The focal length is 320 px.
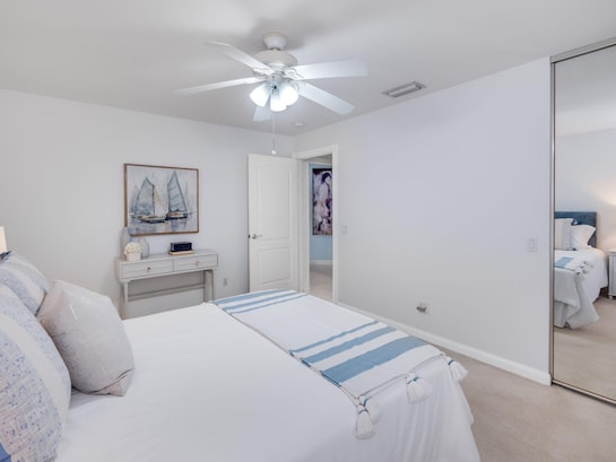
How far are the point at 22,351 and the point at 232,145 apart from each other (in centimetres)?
362

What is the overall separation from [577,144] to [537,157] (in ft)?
0.79

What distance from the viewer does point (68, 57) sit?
2.26m

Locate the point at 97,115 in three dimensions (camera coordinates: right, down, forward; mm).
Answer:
(-2198, -1217, 3327)

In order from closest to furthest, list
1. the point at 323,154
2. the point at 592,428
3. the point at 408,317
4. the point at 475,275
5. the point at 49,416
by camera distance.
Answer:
the point at 49,416, the point at 592,428, the point at 475,275, the point at 408,317, the point at 323,154

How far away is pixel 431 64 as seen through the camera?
235 cm

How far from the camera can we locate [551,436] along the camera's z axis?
1.86 meters

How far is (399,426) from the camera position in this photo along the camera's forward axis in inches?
48.8

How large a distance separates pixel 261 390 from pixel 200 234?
309 cm

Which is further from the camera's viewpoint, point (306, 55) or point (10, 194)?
point (10, 194)

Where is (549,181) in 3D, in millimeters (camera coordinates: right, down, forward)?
(1779, -369, 2271)

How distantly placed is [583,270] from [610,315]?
12.6 inches

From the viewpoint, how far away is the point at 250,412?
1.14 metres

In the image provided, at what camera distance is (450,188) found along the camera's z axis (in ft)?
9.46

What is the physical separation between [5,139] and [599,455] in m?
4.96

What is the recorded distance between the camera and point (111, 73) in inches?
100

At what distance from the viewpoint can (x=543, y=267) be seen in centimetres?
236

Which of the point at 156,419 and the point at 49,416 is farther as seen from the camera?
the point at 156,419

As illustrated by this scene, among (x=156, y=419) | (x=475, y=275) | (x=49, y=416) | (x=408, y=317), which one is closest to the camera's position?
(x=49, y=416)

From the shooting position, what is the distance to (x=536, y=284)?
2400 mm

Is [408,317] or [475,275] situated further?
[408,317]

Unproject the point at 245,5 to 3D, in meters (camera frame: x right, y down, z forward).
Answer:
(-0.33, -1.21, 1.65)

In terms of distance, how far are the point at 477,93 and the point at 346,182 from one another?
5.66 ft
